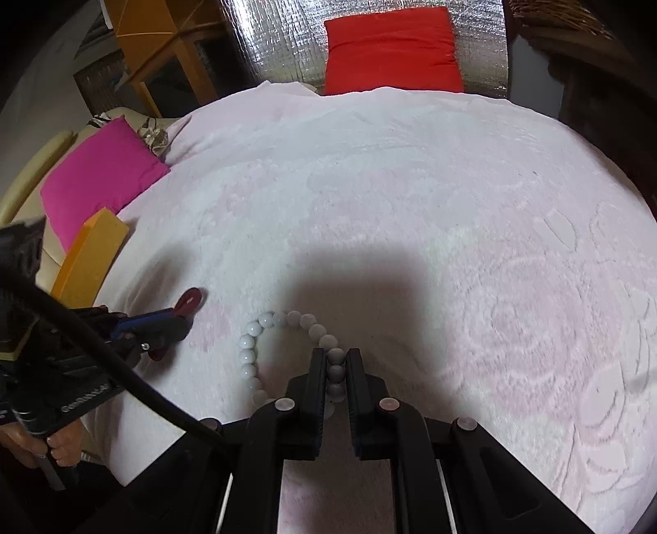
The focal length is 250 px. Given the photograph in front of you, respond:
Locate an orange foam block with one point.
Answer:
(95, 258)

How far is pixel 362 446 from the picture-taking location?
0.214 ft

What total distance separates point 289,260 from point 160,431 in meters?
0.160

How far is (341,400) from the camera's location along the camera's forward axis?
0.116 metres

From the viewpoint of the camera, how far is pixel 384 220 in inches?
7.06

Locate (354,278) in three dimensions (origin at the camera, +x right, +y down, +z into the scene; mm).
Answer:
(13, -7, 158)

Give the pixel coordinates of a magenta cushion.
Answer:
[98, 176]

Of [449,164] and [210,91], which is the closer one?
[449,164]

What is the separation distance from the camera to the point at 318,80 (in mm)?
731

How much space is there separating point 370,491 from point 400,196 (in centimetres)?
20.1

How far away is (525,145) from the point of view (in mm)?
212

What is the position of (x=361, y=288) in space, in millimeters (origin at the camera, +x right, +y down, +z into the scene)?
(17, -1, 152)

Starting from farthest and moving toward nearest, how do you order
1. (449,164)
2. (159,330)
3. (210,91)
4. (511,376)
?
(210,91)
(449,164)
(159,330)
(511,376)

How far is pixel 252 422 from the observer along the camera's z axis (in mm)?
67

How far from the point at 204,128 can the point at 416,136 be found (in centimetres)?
57.3

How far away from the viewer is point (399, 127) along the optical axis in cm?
27.3

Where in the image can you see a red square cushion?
(391, 49)

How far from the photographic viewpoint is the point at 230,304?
170 millimetres

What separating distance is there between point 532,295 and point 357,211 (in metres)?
0.143

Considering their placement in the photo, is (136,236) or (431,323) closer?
(431,323)

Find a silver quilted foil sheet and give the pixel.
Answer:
(283, 37)

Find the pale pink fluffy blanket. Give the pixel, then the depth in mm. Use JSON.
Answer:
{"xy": [431, 214], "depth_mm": 174}
